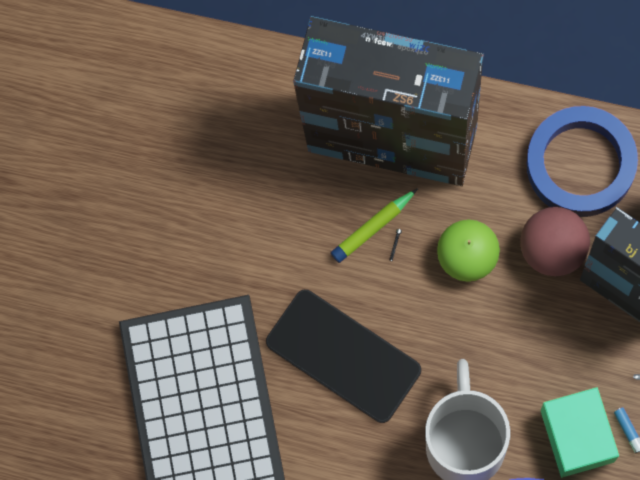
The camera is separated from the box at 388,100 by one hundred sixty-three centimetres.
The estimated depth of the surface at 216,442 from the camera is one hundred seventy-seven centimetres.
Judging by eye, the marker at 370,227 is one hundred eighty-one centimetres from the camera.
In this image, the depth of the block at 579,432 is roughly one hundred seventy-two centimetres.
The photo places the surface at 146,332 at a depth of one hundred eighty centimetres.
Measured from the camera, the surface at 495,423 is one hundred seventy-six centimetres away.
